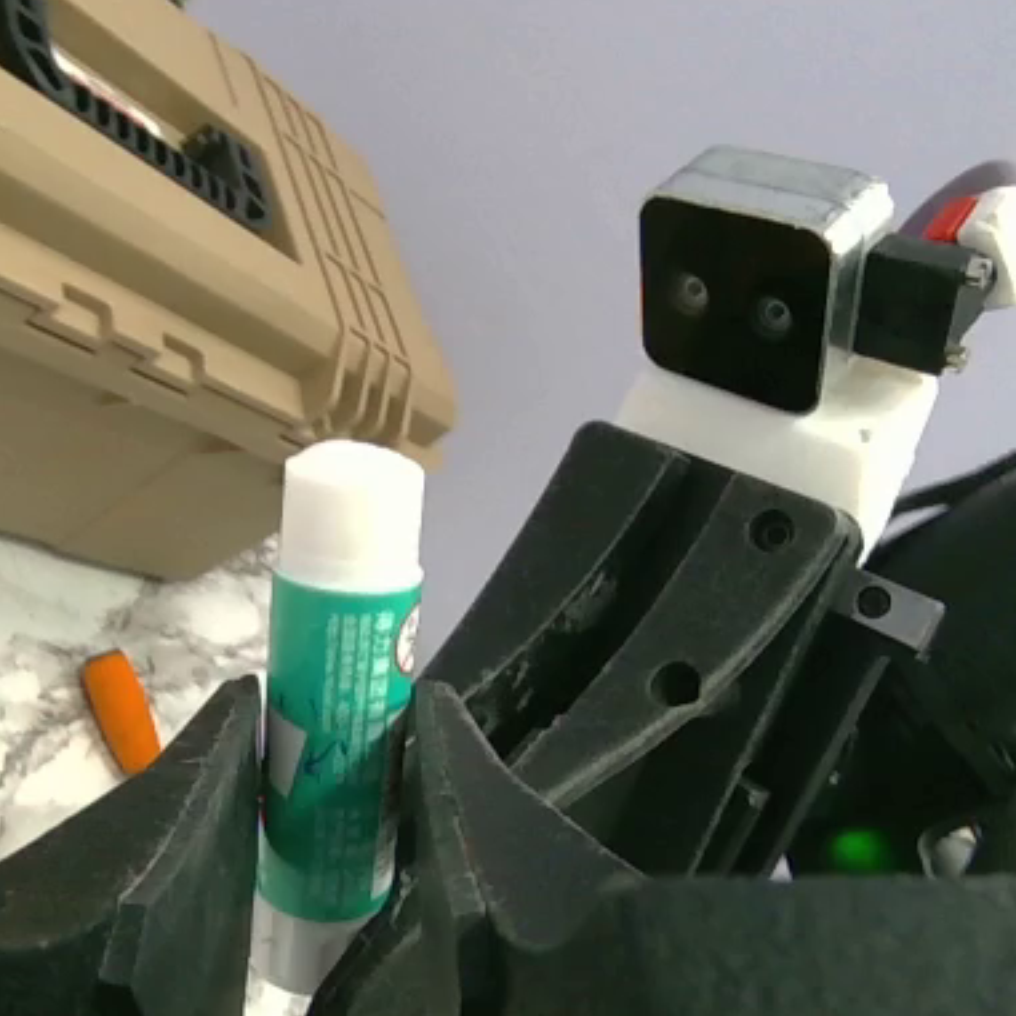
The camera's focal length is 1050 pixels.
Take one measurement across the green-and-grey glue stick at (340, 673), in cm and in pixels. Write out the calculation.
Physical span ≈ 7.5 cm
Edge pixels: (318, 983), (357, 443)
Span in the image = sqrt((357 - 318)^2 + (983 - 443)^2) = 541 px
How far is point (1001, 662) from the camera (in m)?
0.235
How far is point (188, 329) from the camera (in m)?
0.430
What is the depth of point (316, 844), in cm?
14.2
